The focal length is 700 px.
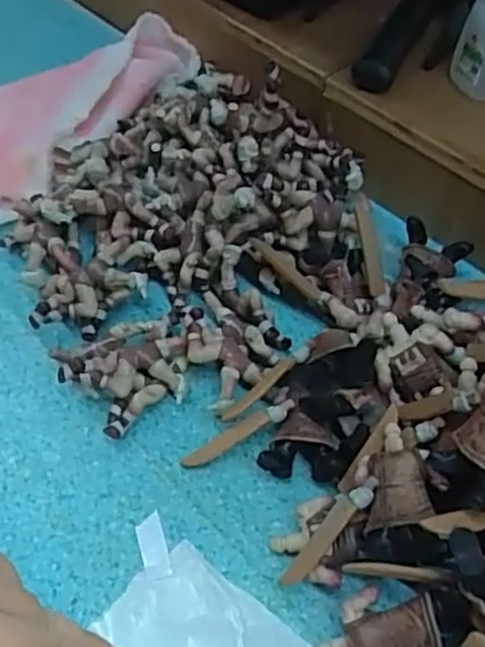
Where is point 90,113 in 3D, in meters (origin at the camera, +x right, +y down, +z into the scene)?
(-0.094, -0.131, 0.443)

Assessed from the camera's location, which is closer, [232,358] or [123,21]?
[232,358]

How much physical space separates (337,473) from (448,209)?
176 mm

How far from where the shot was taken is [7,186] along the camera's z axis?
1.397 feet

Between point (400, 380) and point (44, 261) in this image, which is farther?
point (44, 261)

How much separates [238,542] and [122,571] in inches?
2.04

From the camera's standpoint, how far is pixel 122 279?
1.194 ft

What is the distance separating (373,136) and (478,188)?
6.6 centimetres

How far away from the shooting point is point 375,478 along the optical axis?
0.280 m

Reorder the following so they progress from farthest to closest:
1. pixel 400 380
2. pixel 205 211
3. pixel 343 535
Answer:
pixel 205 211, pixel 400 380, pixel 343 535

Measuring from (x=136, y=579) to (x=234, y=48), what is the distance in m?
0.329

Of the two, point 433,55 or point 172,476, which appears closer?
point 172,476

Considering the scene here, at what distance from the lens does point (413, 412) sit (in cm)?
30.3

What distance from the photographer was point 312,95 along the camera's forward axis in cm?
41.5

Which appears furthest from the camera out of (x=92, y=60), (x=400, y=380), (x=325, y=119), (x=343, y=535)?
(x=92, y=60)

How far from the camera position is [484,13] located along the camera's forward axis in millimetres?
375

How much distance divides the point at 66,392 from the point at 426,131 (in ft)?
0.755

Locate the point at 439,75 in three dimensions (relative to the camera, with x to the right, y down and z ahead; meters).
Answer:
(0.114, -0.142, 0.407)

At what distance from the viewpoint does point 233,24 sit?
439 mm

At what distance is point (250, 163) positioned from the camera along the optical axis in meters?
0.385

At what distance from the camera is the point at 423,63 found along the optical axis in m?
0.417

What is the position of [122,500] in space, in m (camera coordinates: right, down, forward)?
(-0.055, 0.081, 0.315)

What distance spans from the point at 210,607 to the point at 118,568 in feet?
0.144
